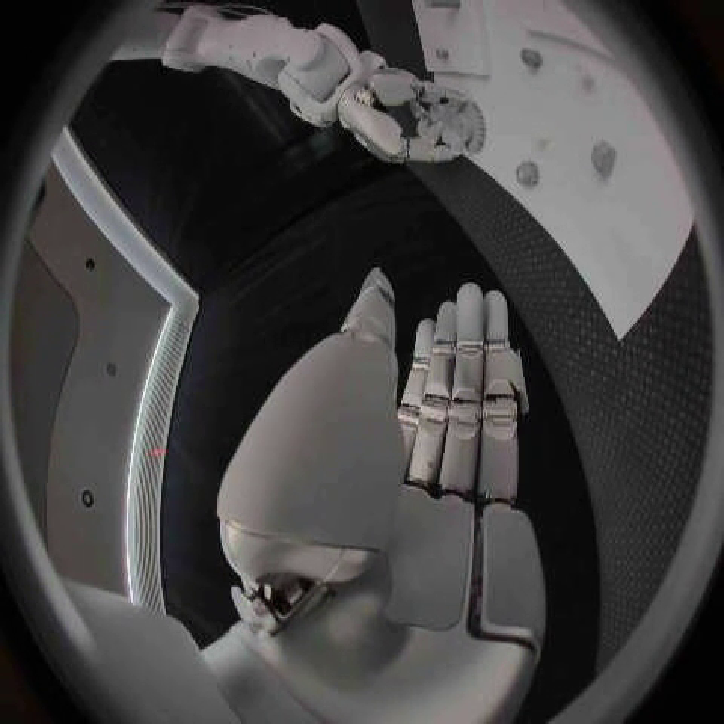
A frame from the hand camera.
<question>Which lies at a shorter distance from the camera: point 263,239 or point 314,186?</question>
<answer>point 314,186</answer>
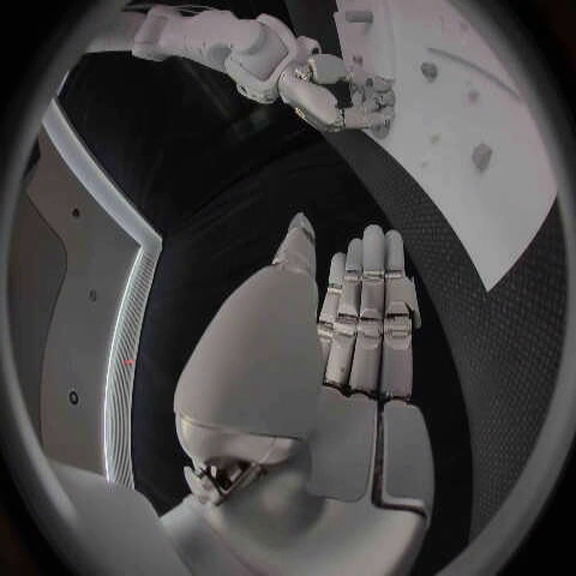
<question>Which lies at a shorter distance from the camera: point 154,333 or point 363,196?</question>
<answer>point 363,196</answer>
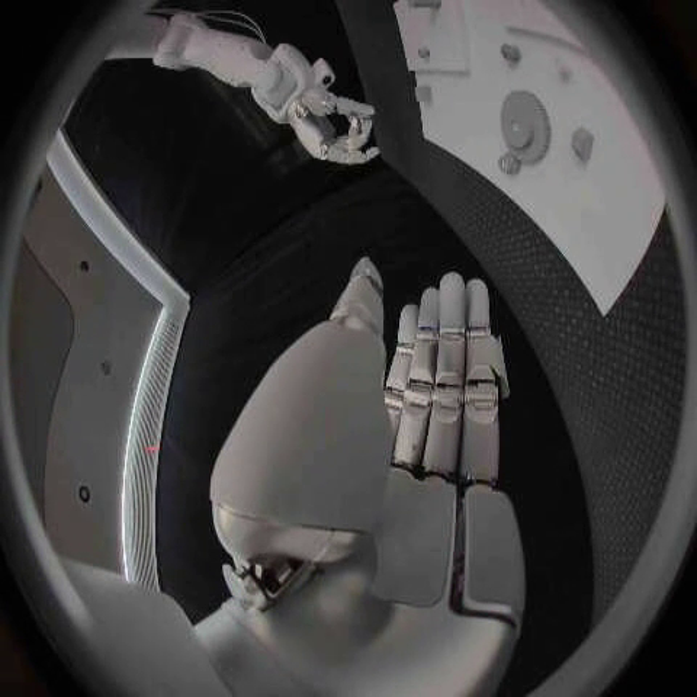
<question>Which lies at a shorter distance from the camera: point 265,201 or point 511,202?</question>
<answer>point 511,202</answer>
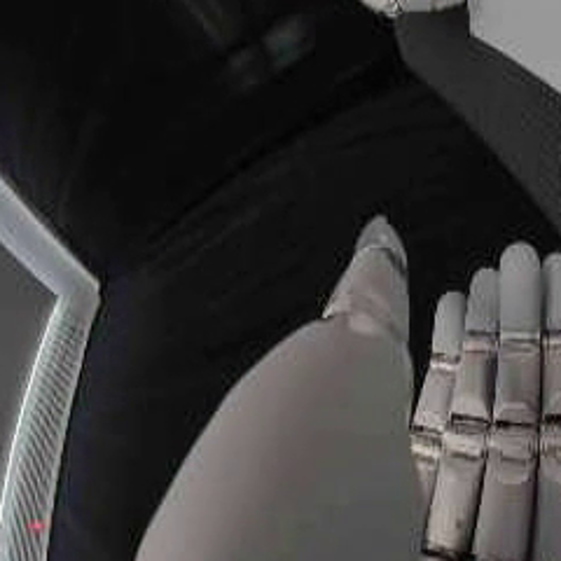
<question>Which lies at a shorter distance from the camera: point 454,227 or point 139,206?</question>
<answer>point 454,227</answer>
